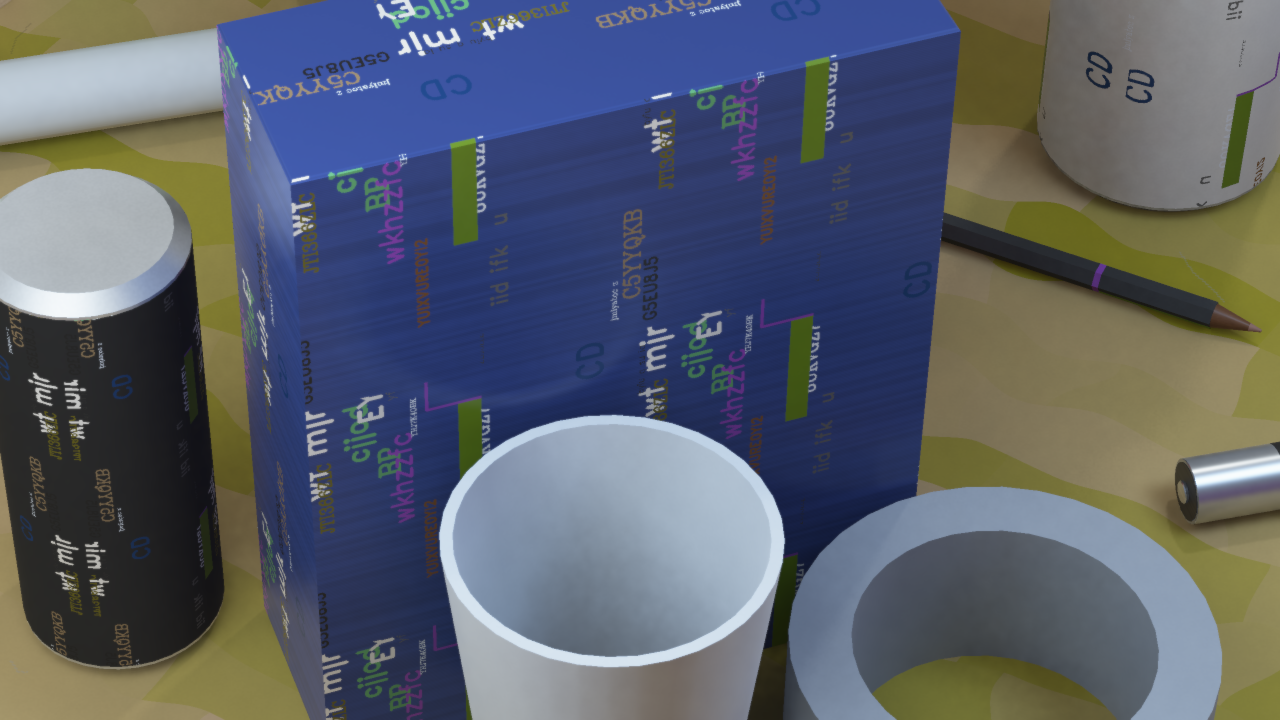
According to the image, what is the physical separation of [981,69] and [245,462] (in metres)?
0.277

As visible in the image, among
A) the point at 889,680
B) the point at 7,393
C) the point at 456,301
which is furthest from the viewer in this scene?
the point at 889,680

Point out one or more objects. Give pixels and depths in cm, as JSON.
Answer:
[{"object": "box", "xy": [567, 276], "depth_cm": 86.2}, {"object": "pencil", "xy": [1091, 275], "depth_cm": 107.9}]

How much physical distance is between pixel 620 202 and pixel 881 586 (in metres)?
0.146

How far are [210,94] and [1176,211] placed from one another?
291 millimetres

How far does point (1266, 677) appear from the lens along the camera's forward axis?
978 mm

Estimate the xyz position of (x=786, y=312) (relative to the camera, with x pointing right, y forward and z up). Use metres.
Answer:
(0.035, 0.897, 0.011)

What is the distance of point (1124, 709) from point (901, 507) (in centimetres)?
7.8

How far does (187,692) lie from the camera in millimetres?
969

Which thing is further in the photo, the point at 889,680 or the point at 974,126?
the point at 974,126

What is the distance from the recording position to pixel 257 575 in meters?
0.999

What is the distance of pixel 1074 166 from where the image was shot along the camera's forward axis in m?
1.109

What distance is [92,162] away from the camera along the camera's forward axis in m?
1.119

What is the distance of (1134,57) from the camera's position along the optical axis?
1.068m

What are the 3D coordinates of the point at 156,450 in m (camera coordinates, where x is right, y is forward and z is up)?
(-0.119, 0.920, -0.022)

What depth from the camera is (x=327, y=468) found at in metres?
0.877

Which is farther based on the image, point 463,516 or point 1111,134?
point 1111,134

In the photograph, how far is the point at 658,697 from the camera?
0.844m
